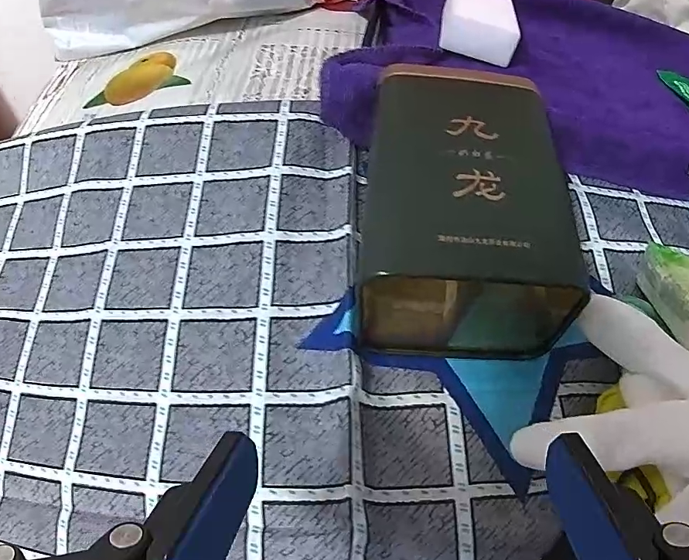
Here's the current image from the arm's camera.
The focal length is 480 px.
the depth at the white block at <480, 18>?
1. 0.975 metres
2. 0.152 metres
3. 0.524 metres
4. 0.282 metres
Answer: 4. 0.282 metres
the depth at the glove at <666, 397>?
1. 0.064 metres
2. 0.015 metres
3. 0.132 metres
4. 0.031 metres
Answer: 3. 0.132 metres
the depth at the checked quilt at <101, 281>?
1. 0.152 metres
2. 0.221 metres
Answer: 2. 0.221 metres
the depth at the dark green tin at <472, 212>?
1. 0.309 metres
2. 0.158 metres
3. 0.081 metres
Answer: 2. 0.158 metres
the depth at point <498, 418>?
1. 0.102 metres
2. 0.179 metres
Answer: 2. 0.179 metres
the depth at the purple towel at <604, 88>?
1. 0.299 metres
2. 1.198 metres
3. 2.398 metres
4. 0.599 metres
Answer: 1. 0.299 metres
